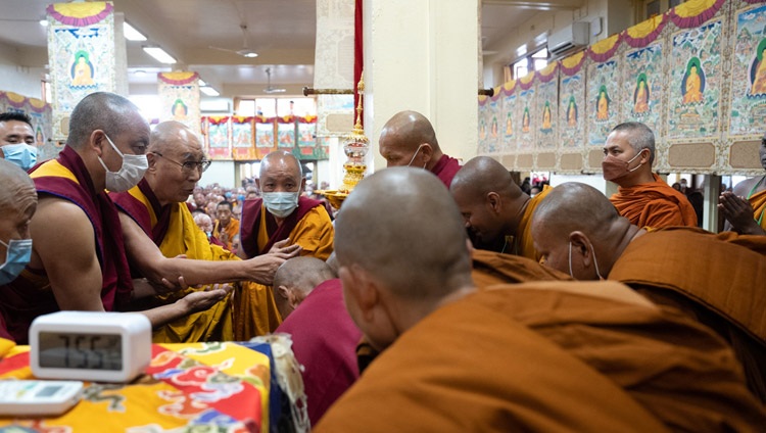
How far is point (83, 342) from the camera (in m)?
1.028
